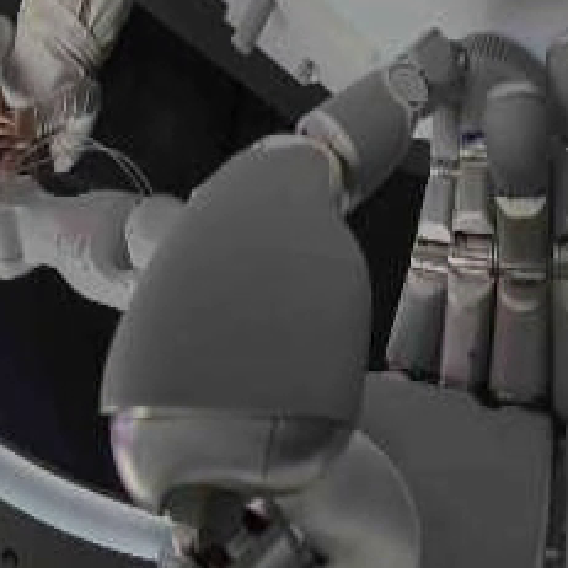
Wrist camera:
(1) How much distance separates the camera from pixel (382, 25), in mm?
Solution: approx. 164 mm
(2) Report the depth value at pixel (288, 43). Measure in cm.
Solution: approx. 26.4 cm
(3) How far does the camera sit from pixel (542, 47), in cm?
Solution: approx. 9.8 cm
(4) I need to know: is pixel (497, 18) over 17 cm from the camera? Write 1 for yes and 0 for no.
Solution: 0
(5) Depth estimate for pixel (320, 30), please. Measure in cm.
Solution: approx. 20.9 cm
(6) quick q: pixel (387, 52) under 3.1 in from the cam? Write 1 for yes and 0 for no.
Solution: 0
